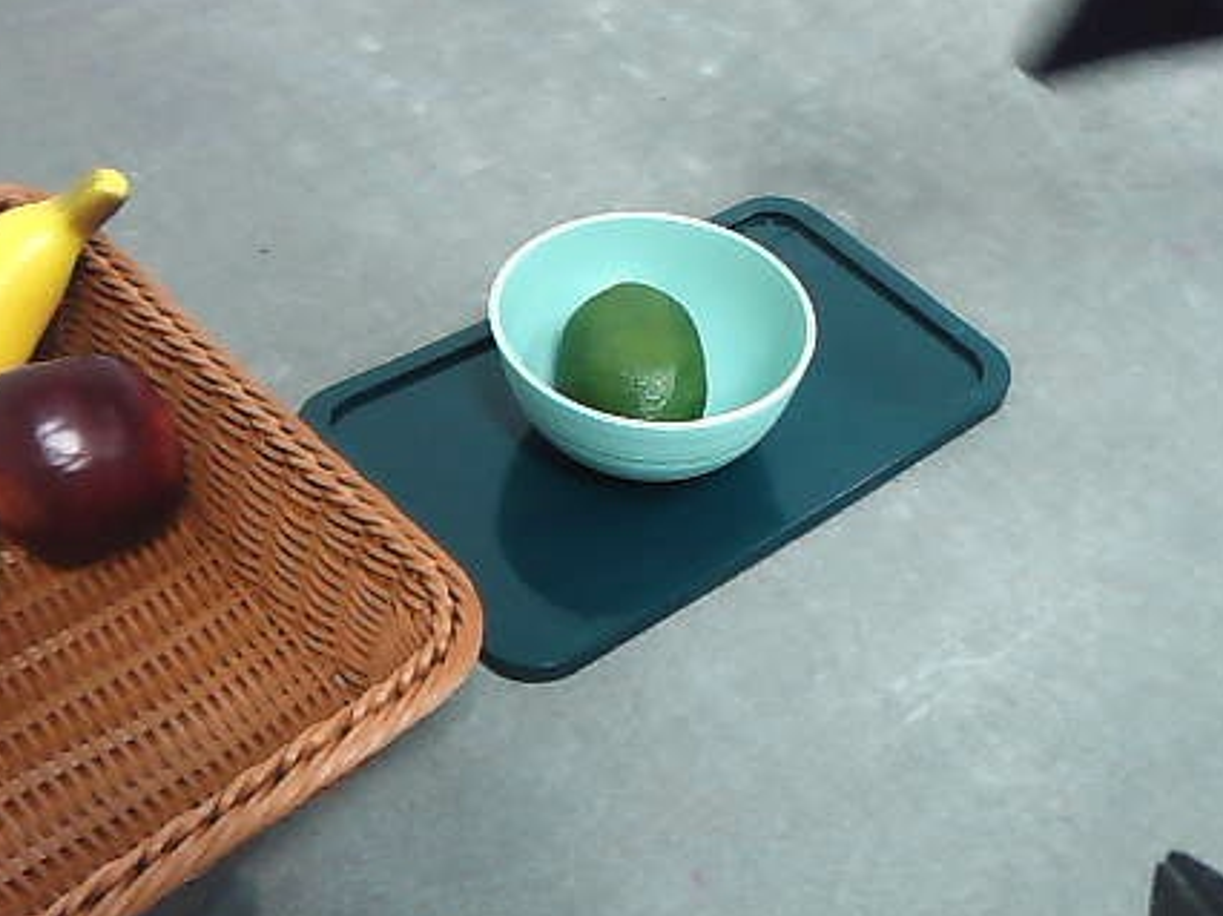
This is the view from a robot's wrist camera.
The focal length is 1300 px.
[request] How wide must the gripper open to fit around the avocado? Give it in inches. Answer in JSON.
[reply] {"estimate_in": 2.1}
